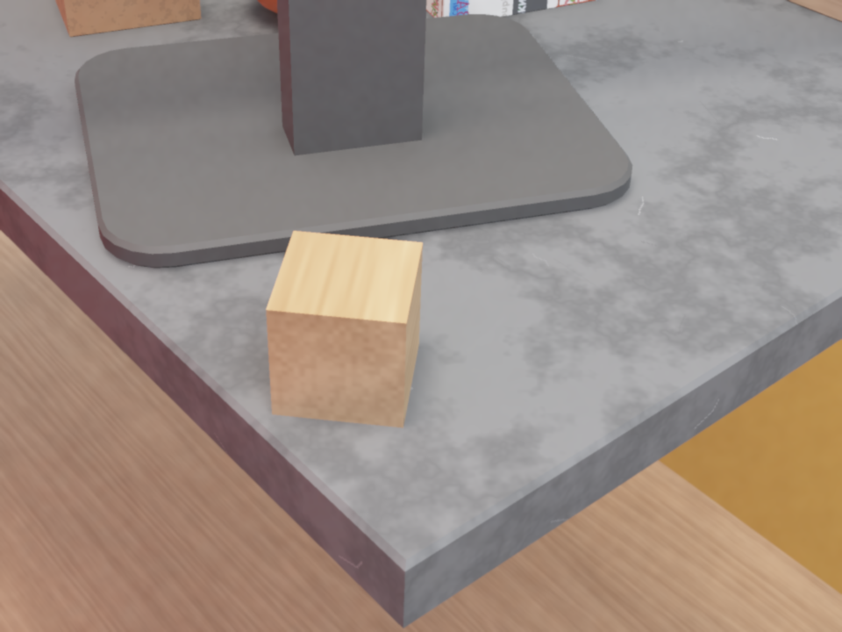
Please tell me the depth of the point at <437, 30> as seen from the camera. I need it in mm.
626 millimetres
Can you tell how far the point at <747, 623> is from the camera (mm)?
1385 millimetres
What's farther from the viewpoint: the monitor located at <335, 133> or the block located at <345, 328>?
the monitor
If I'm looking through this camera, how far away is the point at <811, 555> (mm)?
1433 millimetres
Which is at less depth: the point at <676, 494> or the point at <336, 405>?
the point at <336, 405>
